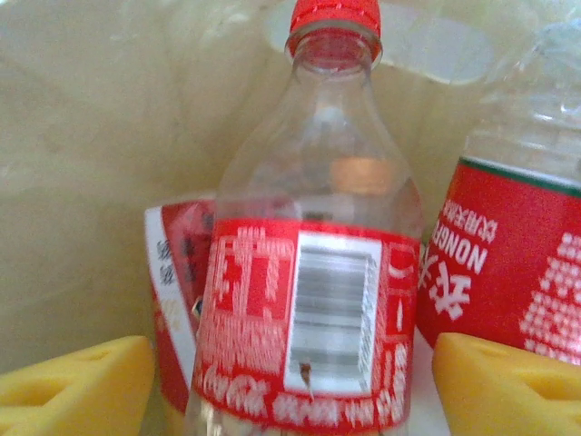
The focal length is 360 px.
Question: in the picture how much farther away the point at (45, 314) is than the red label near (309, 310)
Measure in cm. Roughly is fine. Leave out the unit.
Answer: 7

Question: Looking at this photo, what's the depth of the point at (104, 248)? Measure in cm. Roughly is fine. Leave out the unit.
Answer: 15

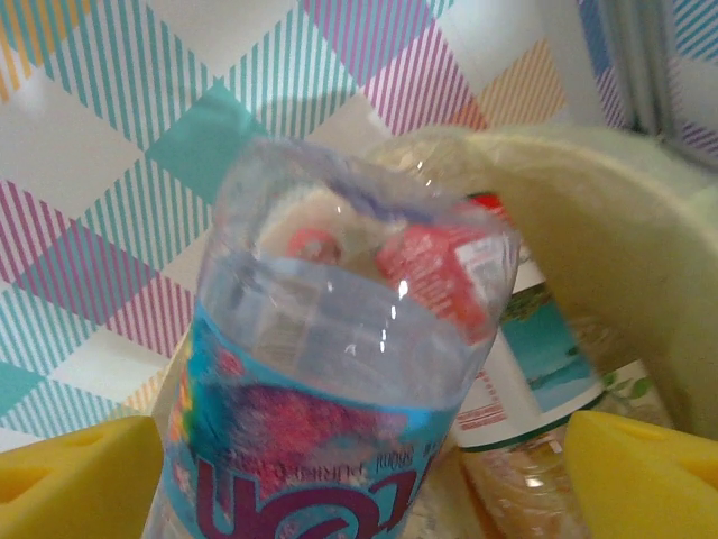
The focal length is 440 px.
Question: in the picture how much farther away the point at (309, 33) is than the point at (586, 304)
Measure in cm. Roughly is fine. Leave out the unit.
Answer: 12

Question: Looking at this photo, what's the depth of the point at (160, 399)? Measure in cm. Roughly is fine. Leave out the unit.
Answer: 24

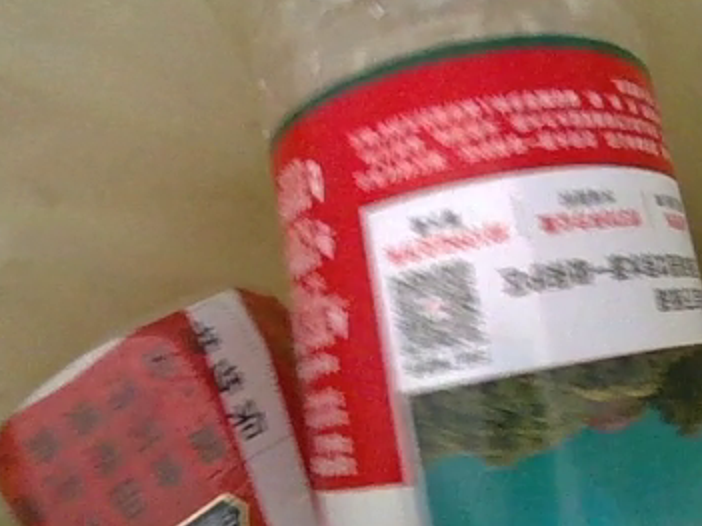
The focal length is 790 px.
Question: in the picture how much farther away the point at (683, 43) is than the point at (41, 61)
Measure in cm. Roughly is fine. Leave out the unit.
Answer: 3

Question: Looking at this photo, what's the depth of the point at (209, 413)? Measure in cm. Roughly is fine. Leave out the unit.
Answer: 14

